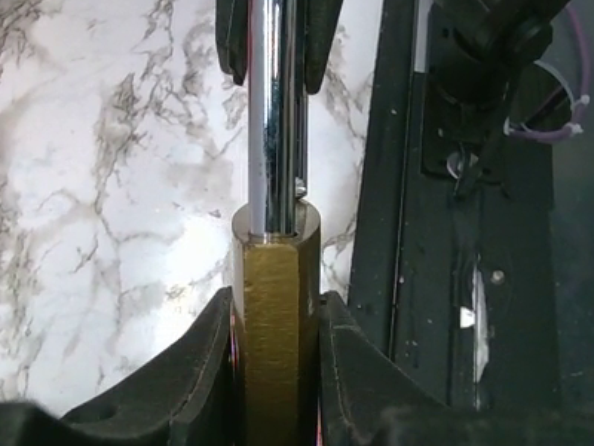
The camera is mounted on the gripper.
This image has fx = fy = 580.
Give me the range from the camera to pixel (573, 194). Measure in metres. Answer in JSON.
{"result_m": 0.488}

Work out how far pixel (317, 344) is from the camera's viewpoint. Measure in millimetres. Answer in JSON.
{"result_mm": 105}

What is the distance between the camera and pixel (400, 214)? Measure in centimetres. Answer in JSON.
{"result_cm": 46.6}

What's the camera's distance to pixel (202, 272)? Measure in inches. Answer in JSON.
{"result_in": 16.8}

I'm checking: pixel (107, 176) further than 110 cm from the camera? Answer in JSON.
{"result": false}

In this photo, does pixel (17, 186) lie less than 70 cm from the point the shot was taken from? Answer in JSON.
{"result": true}

